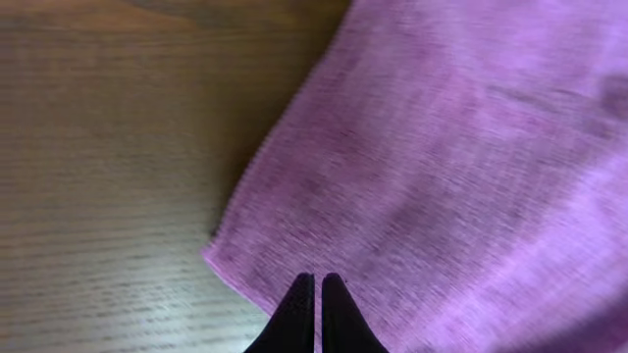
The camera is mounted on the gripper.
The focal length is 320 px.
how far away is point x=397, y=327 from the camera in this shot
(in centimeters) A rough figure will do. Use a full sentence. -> The depth of point x=397, y=327 is 15 cm.
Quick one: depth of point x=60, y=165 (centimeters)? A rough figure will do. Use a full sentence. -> The depth of point x=60, y=165 is 13 cm.
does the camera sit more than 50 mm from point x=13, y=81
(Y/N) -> Y
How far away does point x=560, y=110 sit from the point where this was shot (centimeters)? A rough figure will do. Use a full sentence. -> The distance from the camera to point x=560, y=110 is 18 cm.
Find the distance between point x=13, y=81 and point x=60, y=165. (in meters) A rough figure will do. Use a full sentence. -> Measured in 3D, the distance from point x=13, y=81 to point x=60, y=165 is 0.04 m.
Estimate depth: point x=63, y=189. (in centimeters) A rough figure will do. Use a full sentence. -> The camera sees point x=63, y=189 at a depth of 13 cm.
